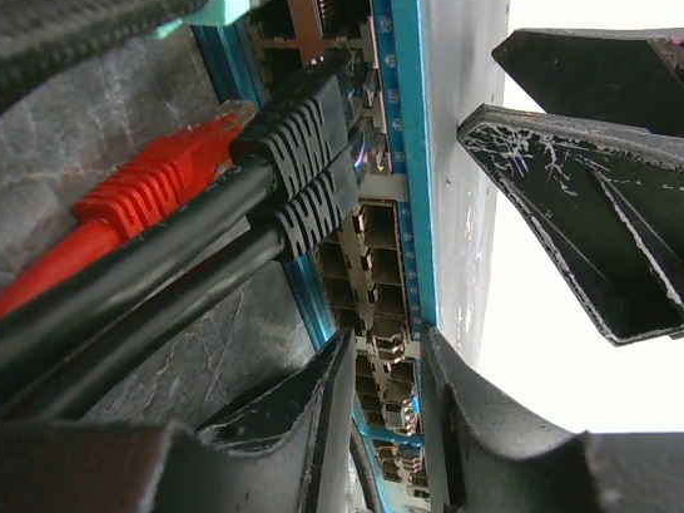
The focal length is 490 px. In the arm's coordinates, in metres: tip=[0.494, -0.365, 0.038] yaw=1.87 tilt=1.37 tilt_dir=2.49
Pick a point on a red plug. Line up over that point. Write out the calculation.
Red plug: pixel (177, 166)
Where the gripper would land: (386, 335)
Gap right in the image ~ -0.067 m
Gap up in the image ~ 0.054 m
Image right, in the arm's axes = (cos(yaw), sin(yaw)) = (cos(1.87), sin(1.87)) = (-0.295, 0.956)
Image up, in the arm's axes = (-sin(yaw), cos(yaw)) = (-0.956, -0.295)
Move = gap right * image right + gap up * image up = -0.067 * (-0.295, 0.956) + 0.054 * (-0.956, -0.295) = (-0.032, -0.080) m
Goal = tip + move = (0.494, -0.365) + (-0.032, -0.080) = (0.462, -0.445) m
Distance to move = sqrt((-0.032)**2 + (-0.080)**2) = 0.086 m
Lined up before moving (within 0.02 m)? 0.086 >= 0.02, so no
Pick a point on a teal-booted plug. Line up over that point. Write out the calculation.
Teal-booted plug: pixel (227, 5)
Where the gripper would land: (386, 335)
Gap right in the image ~ -0.079 m
Gap up in the image ~ 0.074 m
Image right, in the arm's axes = (cos(yaw), sin(yaw)) = (cos(1.87), sin(1.87)) = (-0.295, 0.956)
Image up, in the arm's axes = (-sin(yaw), cos(yaw)) = (-0.956, -0.295)
Move = gap right * image right + gap up * image up = -0.079 * (-0.295, 0.956) + 0.074 * (-0.956, -0.295) = (-0.047, -0.097) m
Goal = tip + move = (0.494, -0.365) + (-0.047, -0.097) = (0.447, -0.462) m
Distance to move = sqrt((-0.047)**2 + (-0.097)**2) = 0.108 m
Lined up before moving (within 0.02 m)? 0.108 >= 0.02, so no
